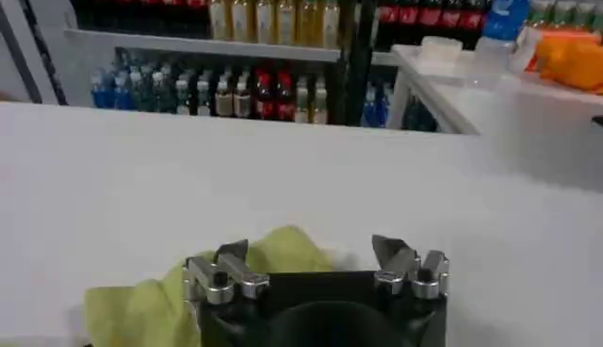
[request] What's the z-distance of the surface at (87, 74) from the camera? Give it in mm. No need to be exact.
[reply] 1130 mm
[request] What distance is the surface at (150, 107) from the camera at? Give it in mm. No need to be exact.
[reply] 1132 mm
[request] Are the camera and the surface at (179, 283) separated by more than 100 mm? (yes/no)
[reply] yes
